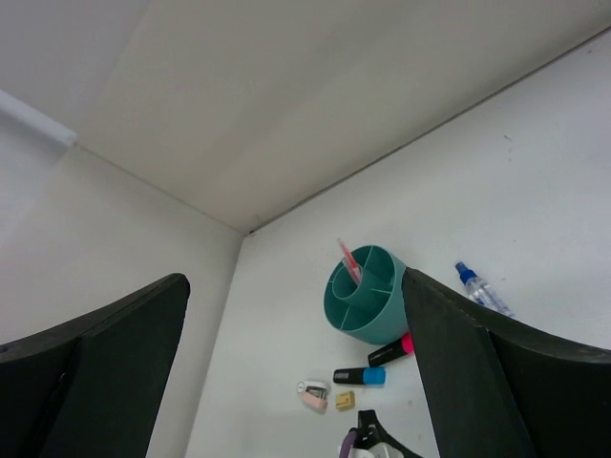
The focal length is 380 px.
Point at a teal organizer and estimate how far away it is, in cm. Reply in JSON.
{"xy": [368, 310], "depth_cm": 59.3}
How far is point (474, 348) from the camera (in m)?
0.085
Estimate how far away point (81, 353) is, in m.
0.080
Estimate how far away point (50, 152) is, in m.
0.976
